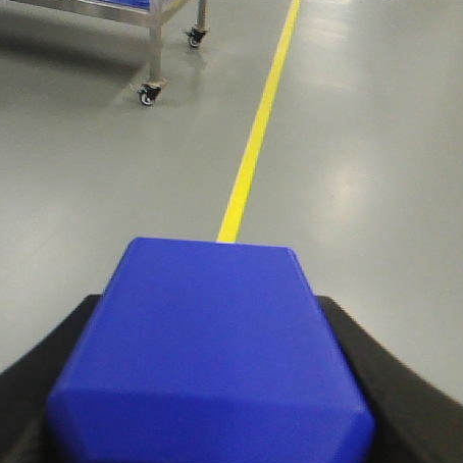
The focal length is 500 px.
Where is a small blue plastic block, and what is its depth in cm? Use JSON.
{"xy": [207, 363], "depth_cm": 8.3}
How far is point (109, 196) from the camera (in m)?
1.705
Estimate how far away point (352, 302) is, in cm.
144.8
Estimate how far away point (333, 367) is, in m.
0.084
